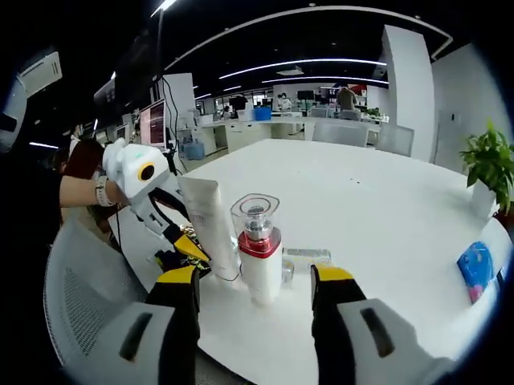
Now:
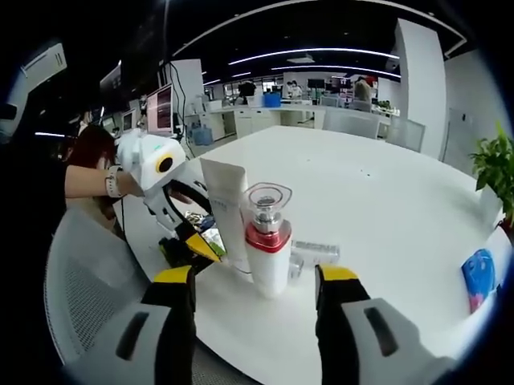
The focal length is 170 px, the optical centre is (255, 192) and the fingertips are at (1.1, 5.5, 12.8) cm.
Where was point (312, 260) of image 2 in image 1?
[305, 264]
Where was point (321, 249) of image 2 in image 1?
[313, 253]
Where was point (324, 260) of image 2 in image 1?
[317, 262]
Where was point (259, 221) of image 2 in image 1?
[250, 229]
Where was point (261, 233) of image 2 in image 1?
[252, 240]
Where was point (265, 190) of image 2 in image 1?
[255, 200]
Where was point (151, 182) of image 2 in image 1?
[135, 189]
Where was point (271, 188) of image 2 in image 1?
[260, 198]
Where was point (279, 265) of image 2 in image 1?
[272, 270]
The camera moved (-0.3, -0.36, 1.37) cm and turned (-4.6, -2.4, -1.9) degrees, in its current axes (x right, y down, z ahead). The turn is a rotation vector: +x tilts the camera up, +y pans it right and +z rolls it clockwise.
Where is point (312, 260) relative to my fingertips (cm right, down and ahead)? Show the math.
Match in image 1: (305, 264)
Lens distortion: small
Without the rotation = (305, 264) rotated by (4.6, 2.4, 1.9) degrees = (309, 251)
Shift in y = 251 - 260 = -9 px, too small to triangulate
Depth by eye ~ 24.4 cm
Right of the camera ~ 9.1 cm
Down from the camera ~ 10.9 cm
Offset = (right, down, depth) - fingertips = (9.1, 10.9, 24.4) - (1.1, 5.5, 12.8) = (8.0, 5.4, 11.6) cm
Is that point where the fingertips would close? no
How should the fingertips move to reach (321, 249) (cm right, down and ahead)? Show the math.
Match in image 1: (313, 253)
Lens distortion: small
Without the rotation = (313, 253) rotated by (4.6, 2.4, 1.9) degrees = (318, 241)
Shift in y = 241 - 249 = -8 px, too small to triangulate
Depth by eye ~ 24.0 cm
Right of the camera ~ 10.3 cm
Down from the camera ~ 8.9 cm
Offset = (right, down, depth) - fingertips = (10.3, 8.9, 24.0) - (1.1, 5.5, 12.8) = (9.2, 3.4, 11.2) cm
Is that point where the fingertips would close? no
